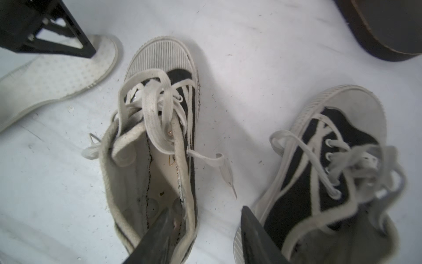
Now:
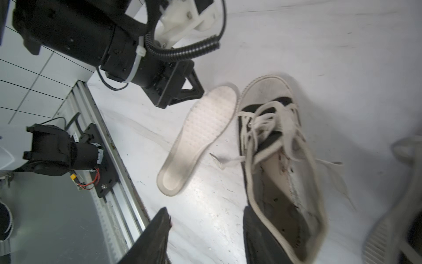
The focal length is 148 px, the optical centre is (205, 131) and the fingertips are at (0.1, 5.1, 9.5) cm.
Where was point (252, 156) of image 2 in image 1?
[110, 142]
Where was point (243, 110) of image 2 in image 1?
[129, 77]
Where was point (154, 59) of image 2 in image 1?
out of view
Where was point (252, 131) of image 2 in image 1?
[119, 107]
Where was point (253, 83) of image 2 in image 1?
[149, 42]
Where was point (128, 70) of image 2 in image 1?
out of view
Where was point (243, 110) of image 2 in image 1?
[129, 76]
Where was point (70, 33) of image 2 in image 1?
out of view
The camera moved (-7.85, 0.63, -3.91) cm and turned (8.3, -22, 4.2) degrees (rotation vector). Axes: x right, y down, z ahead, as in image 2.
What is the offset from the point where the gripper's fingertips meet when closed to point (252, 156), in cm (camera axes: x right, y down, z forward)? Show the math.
Match in image 1: (110, 142)
Lens distortion: small
Corrected for the turn = (110, 142) rotated by (-8.3, 22, -4.2) degrees = (177, 165)
Shift in x = 177 - 252 = -75 px
Pixels from centre = 177 - 205 = -28 px
Depth = (focal length * move right - pixels from centre * move ahead) / shift = (148 * (-7.85) - (-28) * (-3.91)) / (-75) = (-1161.8 - 109.48) / (-75) = -1271.28 / (-75) = 17.0 cm
Right of the camera ~ 5.4 cm
Down from the camera ~ 2.6 cm
Offset = (right, down, depth) - fingertips = (5.4, 2.6, 17.0) - (0.1, 5.1, 9.5) = (5.3, -2.5, 7.5) cm
Between the fingers? no
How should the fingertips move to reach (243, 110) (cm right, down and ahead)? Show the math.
Match in image 1: (129, 77)
Lens distortion: small
Corrected for the turn = (129, 77) rotated by (-8.3, 22, -4.2) degrees = (191, 108)
Shift in x = 191 - 243 = -52 px
Pixels from centre = 191 - 205 = -14 px
Depth = (focal length * move right - pixels from centre * move ahead) / shift = (148 * (-7.85) - (-14) * (-3.91)) / (-52) = (-1161.8 - 54.74) / (-52) = -1216.54 / (-52) = 23.4 cm
Right of the camera ~ 6.0 cm
Down from the camera ~ -3.0 cm
Offset = (right, down, depth) - fingertips = (6.0, -3.0, 23.4) - (0.1, 5.1, 9.5) = (5.9, -8.1, 13.9) cm
Between the fingers? no
